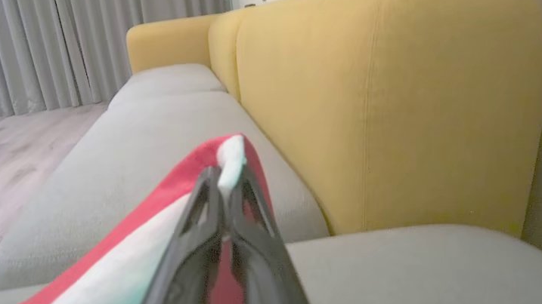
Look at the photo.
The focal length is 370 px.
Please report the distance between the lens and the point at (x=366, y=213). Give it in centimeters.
Looks like 59.6 centimeters.
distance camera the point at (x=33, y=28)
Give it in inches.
That's 122.6 inches.
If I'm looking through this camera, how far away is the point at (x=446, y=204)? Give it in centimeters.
Roughly 59.2 centimeters.
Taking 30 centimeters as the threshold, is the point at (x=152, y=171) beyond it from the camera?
Yes
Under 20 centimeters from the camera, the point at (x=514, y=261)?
No
